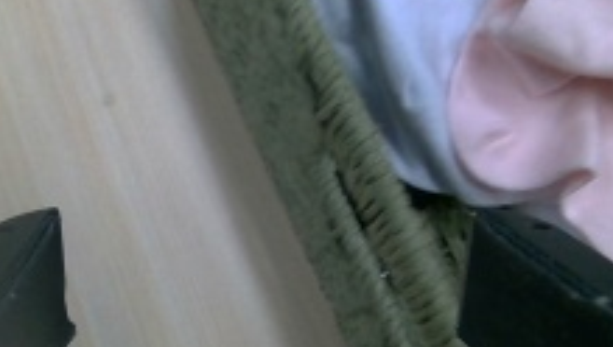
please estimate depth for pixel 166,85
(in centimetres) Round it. about 26 cm
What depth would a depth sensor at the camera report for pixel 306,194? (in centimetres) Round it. about 21 cm
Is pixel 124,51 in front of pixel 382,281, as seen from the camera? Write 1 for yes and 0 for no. 0
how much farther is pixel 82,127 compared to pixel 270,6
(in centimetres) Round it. about 9 cm
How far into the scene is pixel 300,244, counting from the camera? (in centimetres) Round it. about 25 cm
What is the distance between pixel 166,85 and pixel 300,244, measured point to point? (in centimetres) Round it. about 9 cm
